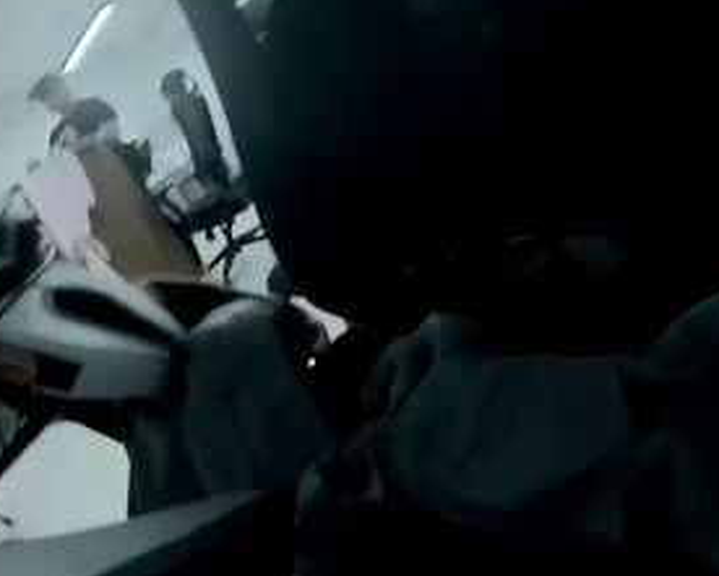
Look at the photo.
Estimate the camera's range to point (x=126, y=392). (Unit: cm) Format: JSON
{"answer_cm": 17.7}
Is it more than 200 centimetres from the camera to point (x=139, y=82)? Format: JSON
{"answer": true}
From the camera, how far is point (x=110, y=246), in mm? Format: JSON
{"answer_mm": 1673}
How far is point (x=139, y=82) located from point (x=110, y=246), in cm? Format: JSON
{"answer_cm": 370.9}
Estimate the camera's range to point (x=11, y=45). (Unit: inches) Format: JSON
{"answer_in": 103.4}
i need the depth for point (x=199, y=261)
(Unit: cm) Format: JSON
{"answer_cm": 214.0}
